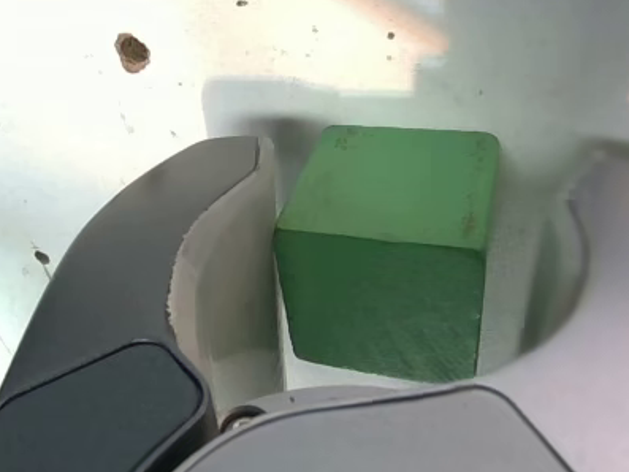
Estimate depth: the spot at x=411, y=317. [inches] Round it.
5 in
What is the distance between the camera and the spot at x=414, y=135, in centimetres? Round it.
14 cm
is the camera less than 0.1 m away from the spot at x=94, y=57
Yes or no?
No
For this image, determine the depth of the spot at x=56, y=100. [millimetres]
168 mm
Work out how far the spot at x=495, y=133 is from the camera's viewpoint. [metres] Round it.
0.14 m
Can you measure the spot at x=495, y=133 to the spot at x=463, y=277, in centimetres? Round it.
4 cm
